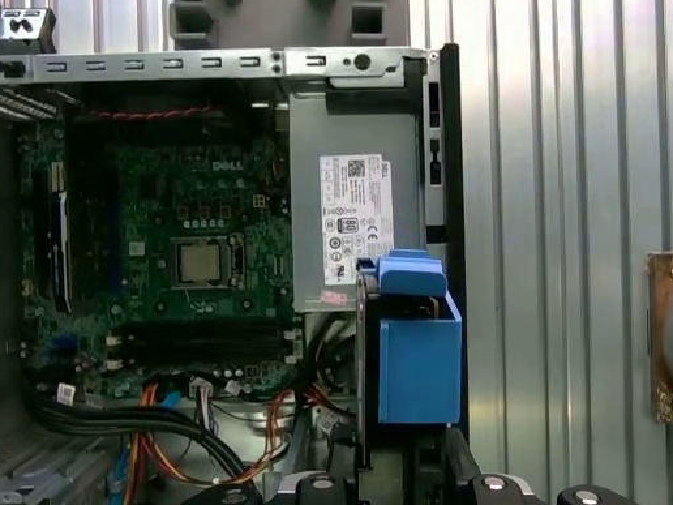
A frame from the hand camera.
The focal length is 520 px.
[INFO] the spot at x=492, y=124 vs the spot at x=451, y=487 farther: The spot at x=492, y=124.
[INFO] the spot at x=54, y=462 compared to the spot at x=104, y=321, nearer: The spot at x=54, y=462.
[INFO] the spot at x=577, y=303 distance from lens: 46 cm.
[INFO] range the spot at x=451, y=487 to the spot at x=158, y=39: 46 cm.
